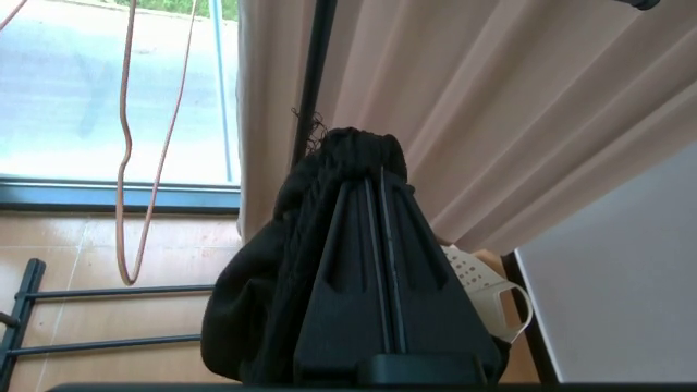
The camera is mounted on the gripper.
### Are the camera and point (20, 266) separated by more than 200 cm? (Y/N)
N

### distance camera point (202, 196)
Depth: 130.4 cm.

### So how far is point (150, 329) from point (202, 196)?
About 47.7 cm apart.

